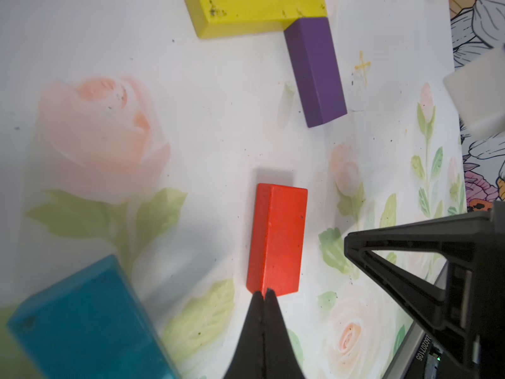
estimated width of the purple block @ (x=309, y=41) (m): 0.03
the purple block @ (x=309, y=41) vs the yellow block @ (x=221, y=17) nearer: yellow block
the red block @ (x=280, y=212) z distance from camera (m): 0.12
